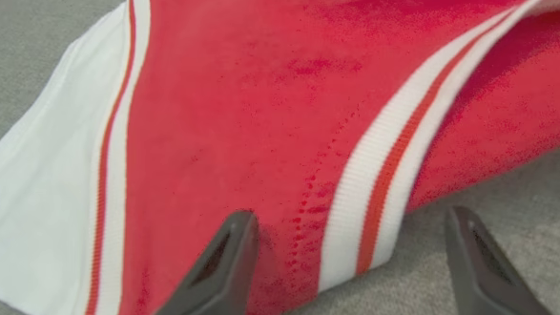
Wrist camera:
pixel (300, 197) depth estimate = 11.1 cm
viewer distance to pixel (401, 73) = 11.3 cm
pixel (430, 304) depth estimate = 10.4 cm
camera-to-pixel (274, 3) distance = 14.2 cm
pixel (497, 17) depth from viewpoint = 10.8 cm
